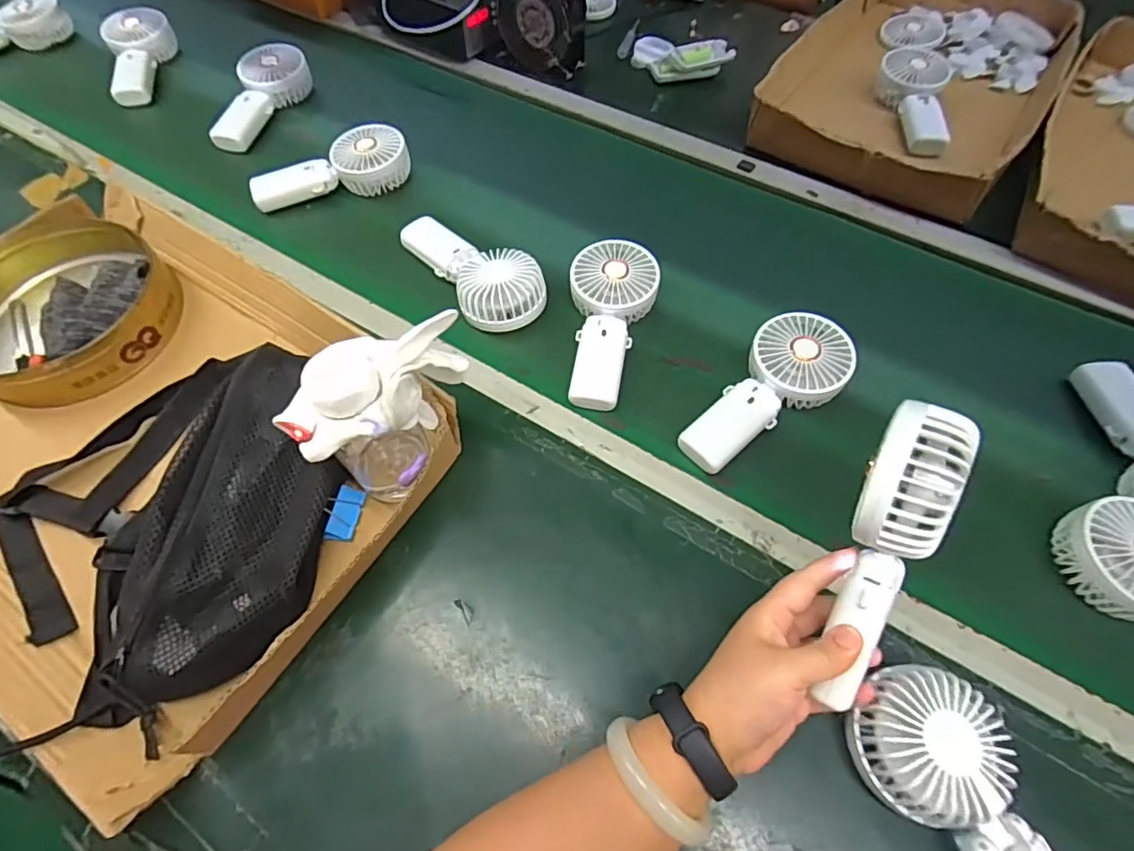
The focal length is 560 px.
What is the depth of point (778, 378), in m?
0.483
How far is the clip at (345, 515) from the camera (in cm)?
45.3
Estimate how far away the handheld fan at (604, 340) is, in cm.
54.5
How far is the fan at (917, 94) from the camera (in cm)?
74.2
